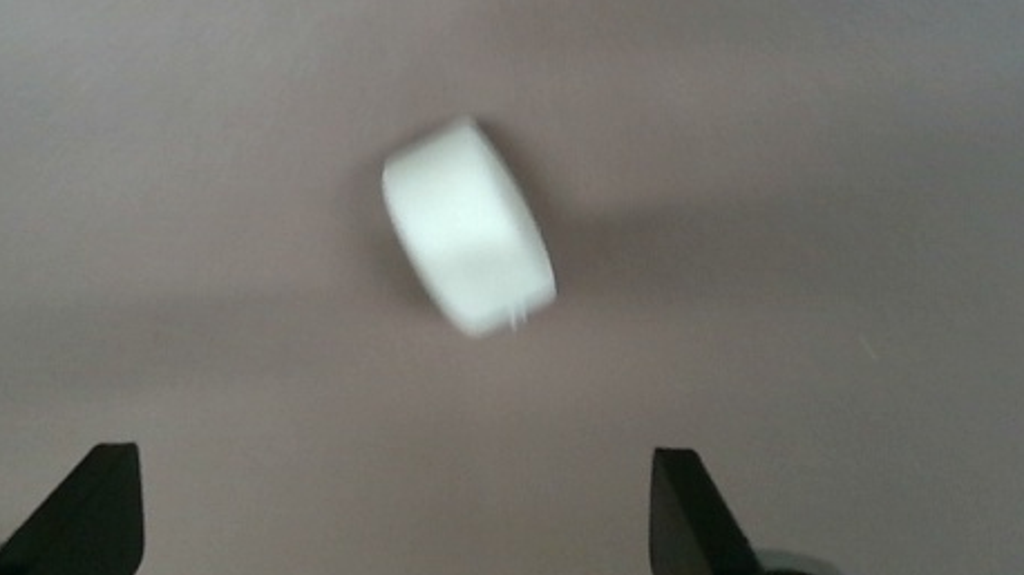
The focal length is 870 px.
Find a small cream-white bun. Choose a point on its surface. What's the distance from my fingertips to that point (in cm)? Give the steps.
Where the fingertips would meet: at (395, 498), depth ≈ 16.4 cm
Small cream-white bun: at (470, 224), depth ≈ 25.6 cm
Forward = object depth − fingertip depth = 25.6 − 16.4 = 9.2 cm
Right of the fingertips ≈ 1.6 cm
Down from the fingertips ≈ -4.6 cm
Straight-line distance = √(forward² + right² + down²) = √(9.2² + 1.6² + (-4.6)²) = 10.4 cm
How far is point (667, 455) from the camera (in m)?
0.143
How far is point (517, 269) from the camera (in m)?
0.259
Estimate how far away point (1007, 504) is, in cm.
31.0
